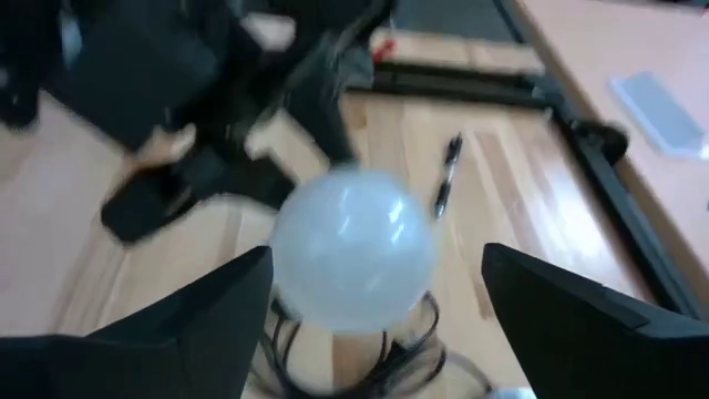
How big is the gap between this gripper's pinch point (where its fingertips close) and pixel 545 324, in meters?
0.04

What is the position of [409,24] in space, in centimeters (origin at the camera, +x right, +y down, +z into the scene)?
(10.6, -32.4, 67.5)

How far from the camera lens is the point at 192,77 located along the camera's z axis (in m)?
0.10

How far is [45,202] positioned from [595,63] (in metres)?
0.83

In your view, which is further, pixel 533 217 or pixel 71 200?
pixel 533 217

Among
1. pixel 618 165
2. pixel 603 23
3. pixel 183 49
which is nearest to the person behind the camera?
pixel 183 49

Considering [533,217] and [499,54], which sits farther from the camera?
[499,54]

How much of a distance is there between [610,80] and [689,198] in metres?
0.26

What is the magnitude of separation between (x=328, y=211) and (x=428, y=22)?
655 mm

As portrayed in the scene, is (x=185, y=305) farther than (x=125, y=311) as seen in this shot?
No

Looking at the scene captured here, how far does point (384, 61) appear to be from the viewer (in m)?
0.54

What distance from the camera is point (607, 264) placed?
1.281ft

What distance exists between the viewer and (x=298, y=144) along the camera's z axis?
17.26 inches

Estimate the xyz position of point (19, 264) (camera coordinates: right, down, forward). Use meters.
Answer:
(-0.288, 0.057, 0.308)

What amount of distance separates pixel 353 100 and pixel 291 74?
354mm

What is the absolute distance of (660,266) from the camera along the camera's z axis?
14.95 inches

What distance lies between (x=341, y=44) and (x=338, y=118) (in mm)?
34

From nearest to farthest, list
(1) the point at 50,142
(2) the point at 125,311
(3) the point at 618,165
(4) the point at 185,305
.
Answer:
1. (4) the point at 185,305
2. (2) the point at 125,311
3. (1) the point at 50,142
4. (3) the point at 618,165

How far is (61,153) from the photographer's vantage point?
0.38m

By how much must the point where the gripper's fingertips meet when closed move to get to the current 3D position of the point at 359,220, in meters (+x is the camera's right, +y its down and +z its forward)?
(-0.008, -0.009, 0.040)

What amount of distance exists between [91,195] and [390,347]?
32.4 cm

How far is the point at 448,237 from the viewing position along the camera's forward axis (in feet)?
1.26

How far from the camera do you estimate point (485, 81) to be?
555 millimetres

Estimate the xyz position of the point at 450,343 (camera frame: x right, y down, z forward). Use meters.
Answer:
(0.085, 0.127, 0.316)

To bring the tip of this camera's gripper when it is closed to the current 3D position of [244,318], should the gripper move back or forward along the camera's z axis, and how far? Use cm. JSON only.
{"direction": "back", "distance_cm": 2.5}

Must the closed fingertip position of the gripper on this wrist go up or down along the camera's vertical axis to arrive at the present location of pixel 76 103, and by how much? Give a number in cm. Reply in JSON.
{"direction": "up", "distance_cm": 4.5}

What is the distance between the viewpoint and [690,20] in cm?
82.7
